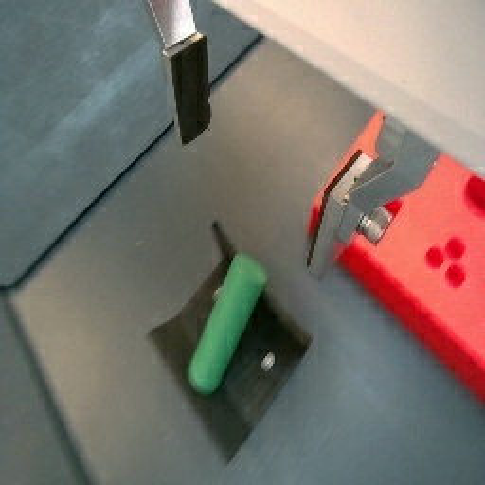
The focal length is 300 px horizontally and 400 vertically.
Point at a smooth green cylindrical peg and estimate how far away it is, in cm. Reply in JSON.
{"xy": [247, 279], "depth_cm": 24.8}
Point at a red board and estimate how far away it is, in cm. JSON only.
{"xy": [429, 268], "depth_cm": 27.1}
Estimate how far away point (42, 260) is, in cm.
37.7
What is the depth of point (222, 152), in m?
0.39
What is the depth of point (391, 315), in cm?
31.0
